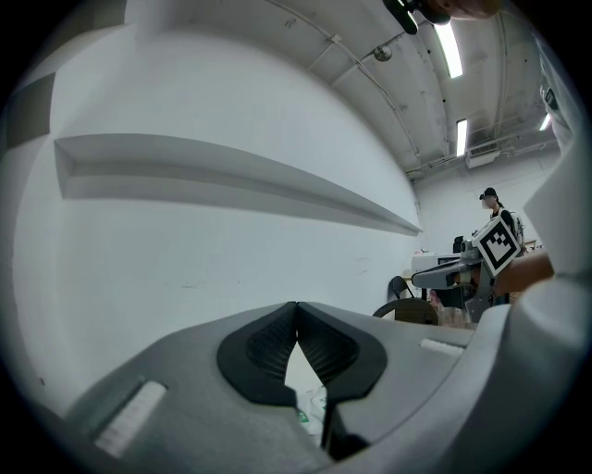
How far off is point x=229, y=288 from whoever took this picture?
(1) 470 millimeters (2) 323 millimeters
1
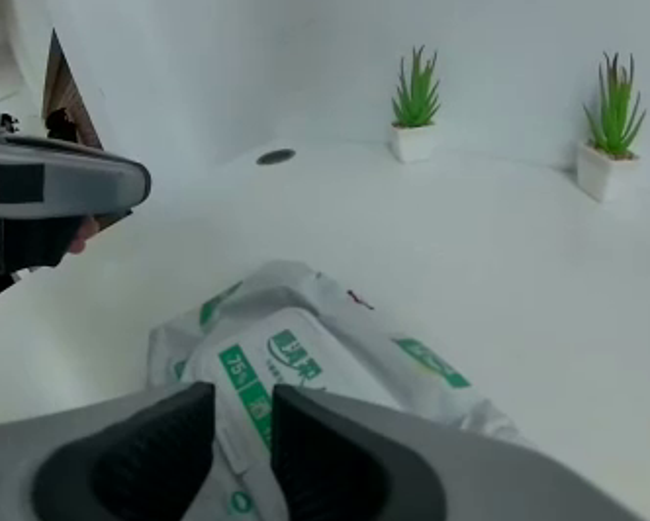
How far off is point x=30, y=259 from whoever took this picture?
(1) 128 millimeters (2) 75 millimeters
1
